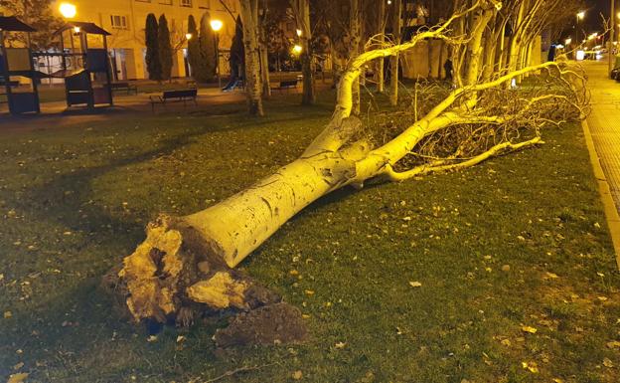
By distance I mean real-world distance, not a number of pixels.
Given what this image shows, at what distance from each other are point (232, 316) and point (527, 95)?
10232 mm

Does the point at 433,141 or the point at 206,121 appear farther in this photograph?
the point at 206,121

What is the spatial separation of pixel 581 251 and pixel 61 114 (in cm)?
1644

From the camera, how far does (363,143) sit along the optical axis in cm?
735

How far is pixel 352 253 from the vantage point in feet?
18.2

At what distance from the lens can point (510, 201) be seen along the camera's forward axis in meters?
7.30

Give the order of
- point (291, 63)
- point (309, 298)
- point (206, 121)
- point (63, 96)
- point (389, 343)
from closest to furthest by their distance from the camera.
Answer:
point (389, 343) → point (309, 298) → point (206, 121) → point (63, 96) → point (291, 63)

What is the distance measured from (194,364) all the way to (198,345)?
223mm

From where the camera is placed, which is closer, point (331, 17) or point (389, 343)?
point (389, 343)

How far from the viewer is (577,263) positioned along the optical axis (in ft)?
17.3

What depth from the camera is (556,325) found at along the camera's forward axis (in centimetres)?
414

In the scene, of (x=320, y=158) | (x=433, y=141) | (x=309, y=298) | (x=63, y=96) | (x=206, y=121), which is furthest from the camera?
(x=63, y=96)

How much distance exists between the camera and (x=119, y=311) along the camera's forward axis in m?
4.25

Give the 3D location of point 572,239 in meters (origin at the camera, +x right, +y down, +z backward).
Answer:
(2.68, 0.49, -5.91)

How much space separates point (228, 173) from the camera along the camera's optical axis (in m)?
8.95

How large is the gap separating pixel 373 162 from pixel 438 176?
1.67 metres

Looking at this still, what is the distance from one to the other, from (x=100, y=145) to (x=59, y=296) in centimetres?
729

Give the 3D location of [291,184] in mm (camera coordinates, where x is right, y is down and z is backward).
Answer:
(-184, -70, -5816)

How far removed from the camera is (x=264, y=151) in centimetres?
1076

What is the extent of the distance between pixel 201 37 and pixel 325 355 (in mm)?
43459

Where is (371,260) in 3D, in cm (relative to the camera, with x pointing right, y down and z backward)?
(56, 63, -536)

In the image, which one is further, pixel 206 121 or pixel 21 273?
pixel 206 121

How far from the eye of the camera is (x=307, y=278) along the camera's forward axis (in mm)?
4973
